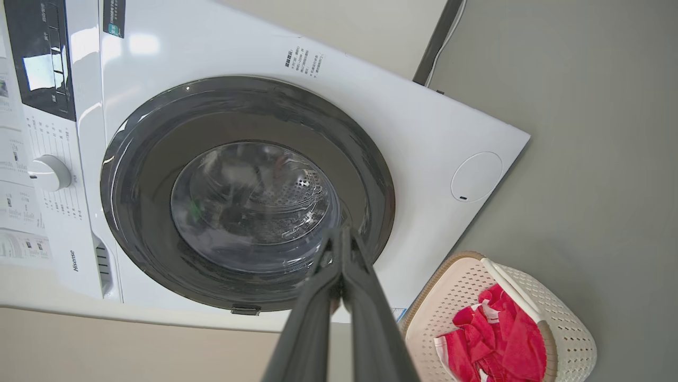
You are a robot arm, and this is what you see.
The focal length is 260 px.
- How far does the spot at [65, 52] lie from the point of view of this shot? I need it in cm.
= 34
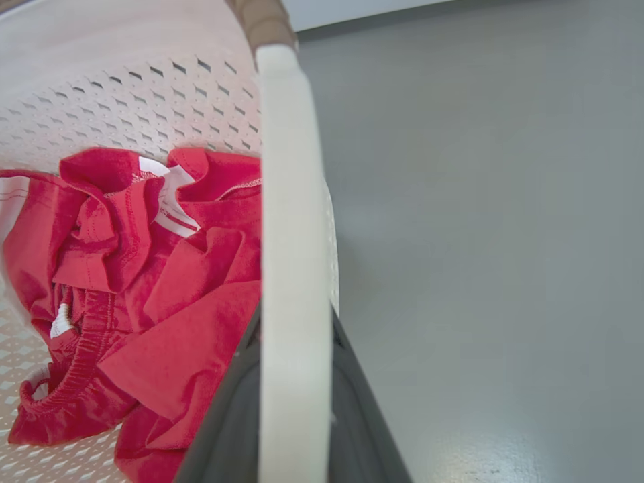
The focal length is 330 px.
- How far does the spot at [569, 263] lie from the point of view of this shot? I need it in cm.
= 15
